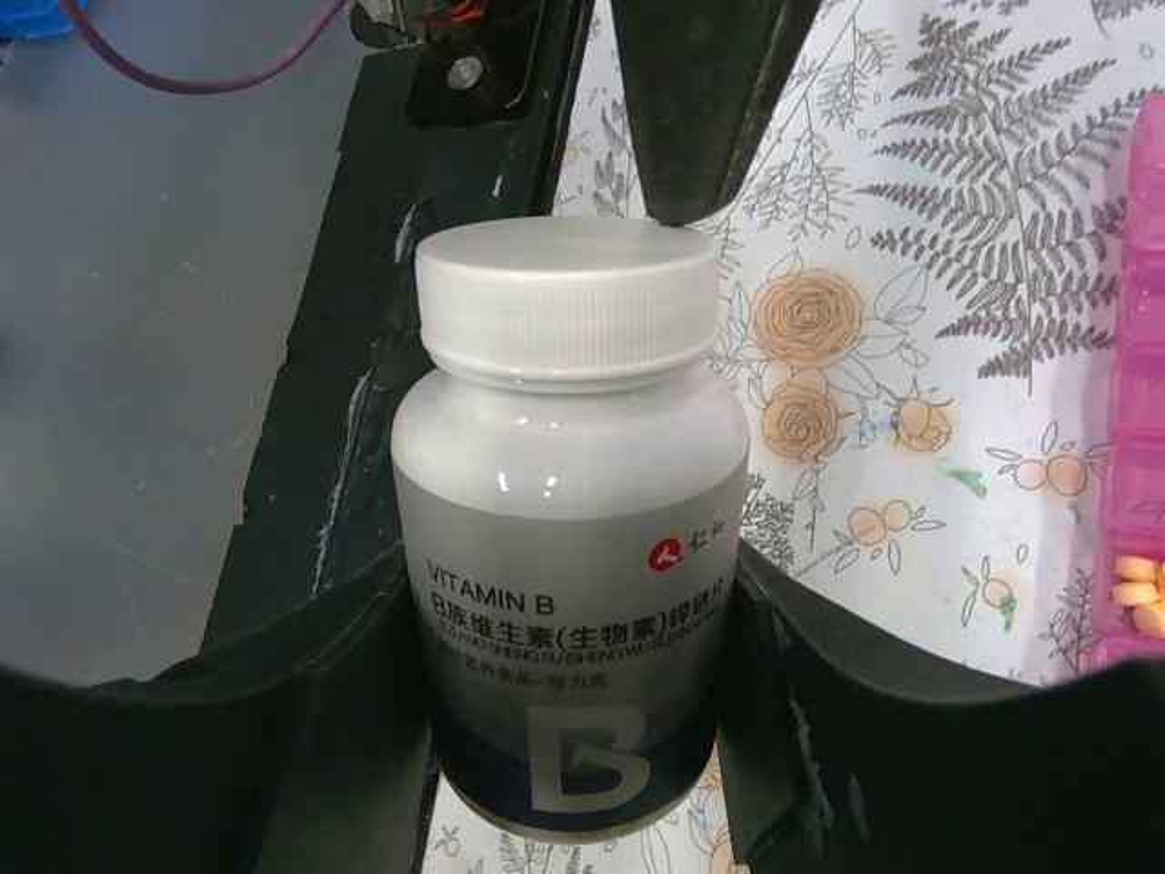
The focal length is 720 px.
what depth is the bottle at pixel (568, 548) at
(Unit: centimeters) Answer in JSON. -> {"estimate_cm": 8.3}
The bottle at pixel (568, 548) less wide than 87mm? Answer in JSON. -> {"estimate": true}
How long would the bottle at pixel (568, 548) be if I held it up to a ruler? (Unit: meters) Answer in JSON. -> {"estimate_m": 0.090}
